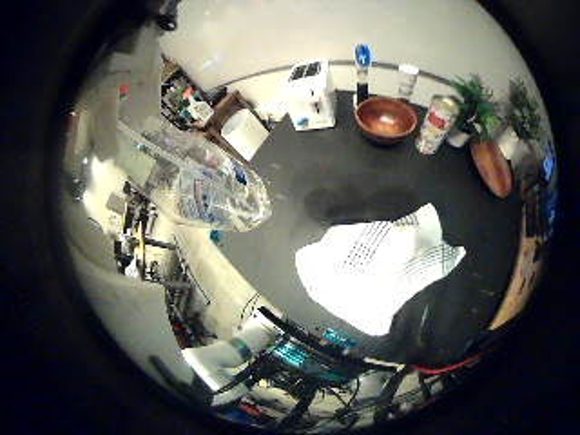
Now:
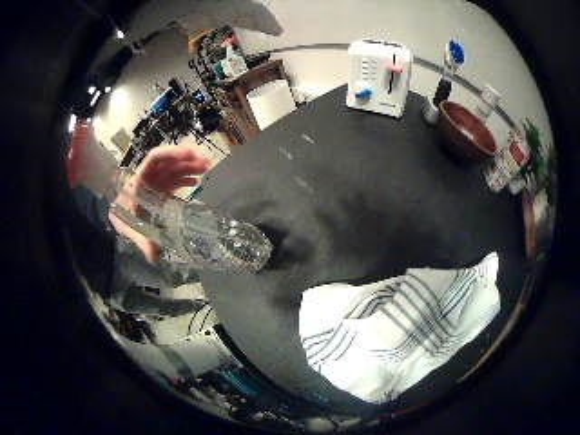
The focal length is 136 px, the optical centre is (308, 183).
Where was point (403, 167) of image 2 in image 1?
[337, 167]
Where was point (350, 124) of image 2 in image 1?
[301, 145]
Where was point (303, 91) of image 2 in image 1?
[265, 110]
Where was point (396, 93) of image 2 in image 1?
[324, 113]
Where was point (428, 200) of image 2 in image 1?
[357, 183]
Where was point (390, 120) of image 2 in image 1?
[328, 131]
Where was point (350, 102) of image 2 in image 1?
[296, 128]
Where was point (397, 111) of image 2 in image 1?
[330, 122]
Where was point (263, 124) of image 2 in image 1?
[246, 153]
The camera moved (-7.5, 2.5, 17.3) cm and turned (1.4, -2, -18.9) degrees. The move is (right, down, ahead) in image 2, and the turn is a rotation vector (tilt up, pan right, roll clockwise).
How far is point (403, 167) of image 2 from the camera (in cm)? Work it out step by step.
In image 1: (337, 167)
Lens distortion: too large to triangulate
Depth by eye ≈ 23.5 cm
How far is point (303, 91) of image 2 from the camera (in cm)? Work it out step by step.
In image 1: (265, 110)
Lens distortion: too large to triangulate
Depth by eye ≈ 94.8 cm
